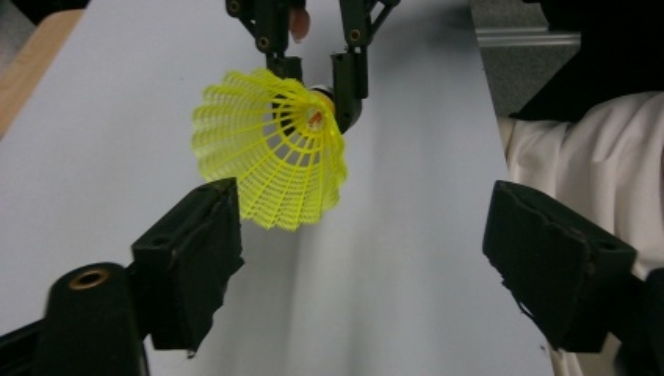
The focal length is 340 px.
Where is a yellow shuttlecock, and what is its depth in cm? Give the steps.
Pixel: (268, 140)
Edge pixels: (195, 114), (341, 182)
Size in pixels = sqrt((341 - 195)**2 + (182 - 114)**2) = 161 px
Physical size ~ 6.5 cm
Depth = focal length * physical size / size in pixels = 340 * 6.5 / 161 = 13.7 cm
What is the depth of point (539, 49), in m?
1.297
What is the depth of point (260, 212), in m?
0.146
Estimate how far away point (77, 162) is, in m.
0.333
